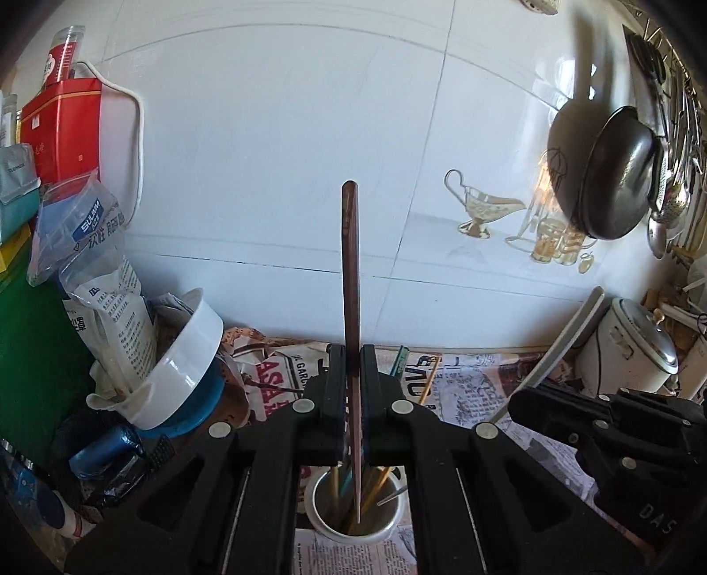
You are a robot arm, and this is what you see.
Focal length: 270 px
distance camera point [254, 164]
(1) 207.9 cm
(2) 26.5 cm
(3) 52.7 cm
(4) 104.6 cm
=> (2) 26.5 cm
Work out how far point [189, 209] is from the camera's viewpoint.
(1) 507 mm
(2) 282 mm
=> (2) 282 mm
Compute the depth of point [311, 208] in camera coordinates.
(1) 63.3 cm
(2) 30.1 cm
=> (2) 30.1 cm
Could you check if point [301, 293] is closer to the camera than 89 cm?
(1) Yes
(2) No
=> (1) Yes
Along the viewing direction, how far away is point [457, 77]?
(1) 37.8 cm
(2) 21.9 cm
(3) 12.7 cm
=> (2) 21.9 cm
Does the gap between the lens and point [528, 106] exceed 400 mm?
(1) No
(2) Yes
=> (1) No
